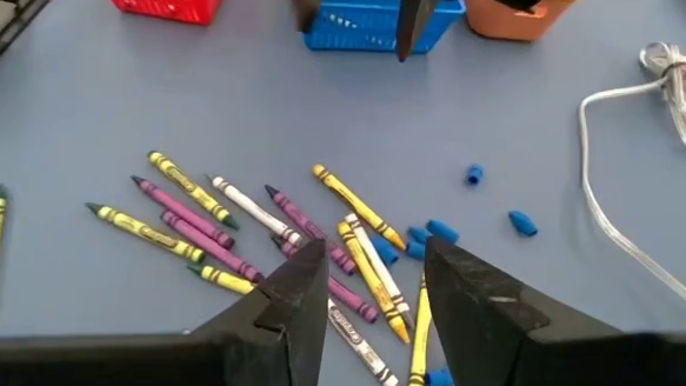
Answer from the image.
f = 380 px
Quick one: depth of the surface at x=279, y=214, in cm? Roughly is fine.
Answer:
28 cm
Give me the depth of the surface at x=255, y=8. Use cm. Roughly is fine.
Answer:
39 cm
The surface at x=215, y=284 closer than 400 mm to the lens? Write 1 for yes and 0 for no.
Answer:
1
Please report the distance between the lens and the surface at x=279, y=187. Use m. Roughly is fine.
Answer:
0.29 m
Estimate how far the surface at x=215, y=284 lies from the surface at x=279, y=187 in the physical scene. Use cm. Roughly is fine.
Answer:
8 cm
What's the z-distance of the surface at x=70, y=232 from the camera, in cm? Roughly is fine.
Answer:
25 cm
